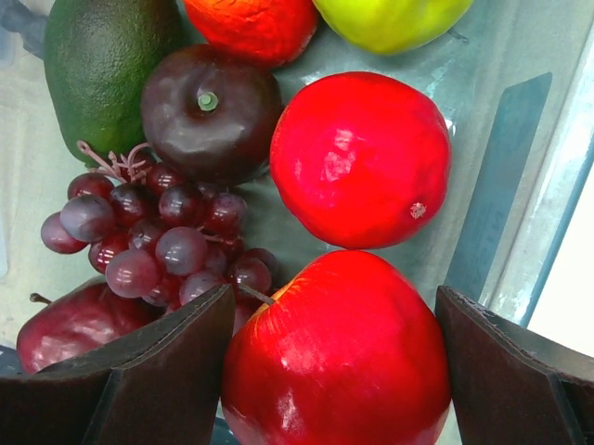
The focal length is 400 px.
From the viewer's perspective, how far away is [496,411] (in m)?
0.088

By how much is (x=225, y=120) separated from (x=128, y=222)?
66mm

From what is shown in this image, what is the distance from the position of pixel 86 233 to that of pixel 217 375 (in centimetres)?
9.6

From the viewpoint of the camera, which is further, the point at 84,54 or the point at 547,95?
the point at 84,54

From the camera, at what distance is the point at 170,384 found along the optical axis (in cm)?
9.1

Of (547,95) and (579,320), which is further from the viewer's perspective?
(579,320)

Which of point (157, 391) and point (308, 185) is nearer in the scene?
point (157, 391)

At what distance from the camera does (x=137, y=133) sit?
8.08 inches

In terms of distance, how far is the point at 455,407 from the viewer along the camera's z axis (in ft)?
0.391

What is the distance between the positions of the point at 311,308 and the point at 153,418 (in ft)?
0.156

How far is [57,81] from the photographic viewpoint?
19.3cm

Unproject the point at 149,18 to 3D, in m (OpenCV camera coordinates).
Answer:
(-0.064, -0.090, 0.186)

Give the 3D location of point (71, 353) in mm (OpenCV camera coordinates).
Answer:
(-106, 62, 201)

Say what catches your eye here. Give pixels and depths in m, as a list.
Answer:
- red apple [341, 362]: 0.105 m

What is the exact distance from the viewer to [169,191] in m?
0.189

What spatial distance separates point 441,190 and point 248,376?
96 millimetres

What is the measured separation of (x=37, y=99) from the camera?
0.864ft

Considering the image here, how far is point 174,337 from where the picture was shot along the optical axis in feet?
0.313
